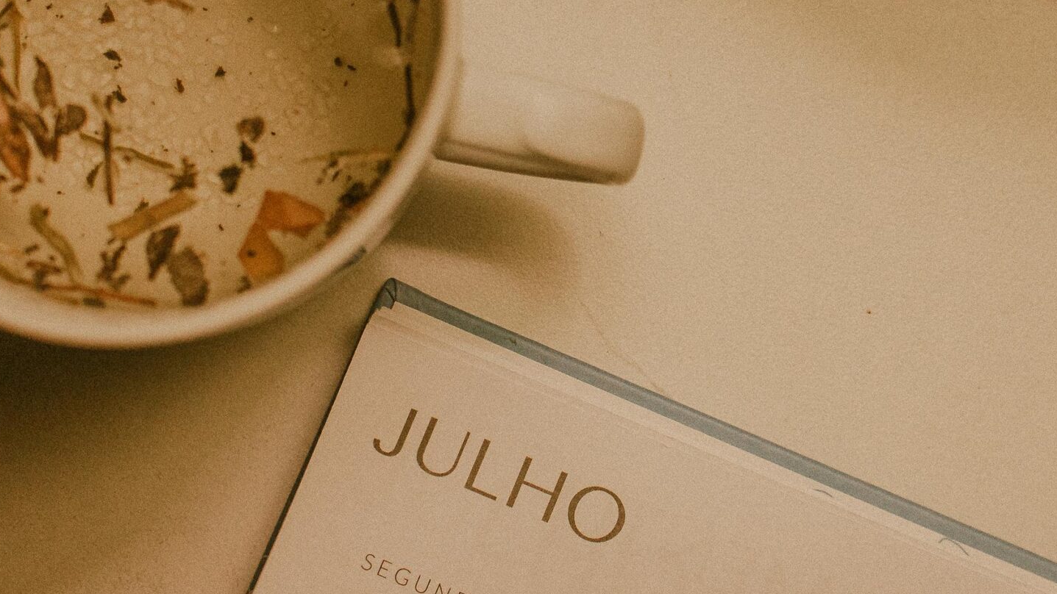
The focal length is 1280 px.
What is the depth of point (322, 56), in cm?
21.4
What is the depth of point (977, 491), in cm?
23.5
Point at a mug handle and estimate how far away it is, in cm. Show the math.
Location: (542, 129)
Edges: (452, 115), (643, 145)
Size in the image = √((643 - 452)² + (145 - 115)²) = 193 px
Actual size ≈ 2.7 cm
Distance from the camera = focal length × actual size / size in the image = 1280 × 2.7 / 193 = 17.9 cm
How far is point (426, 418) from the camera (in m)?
0.225
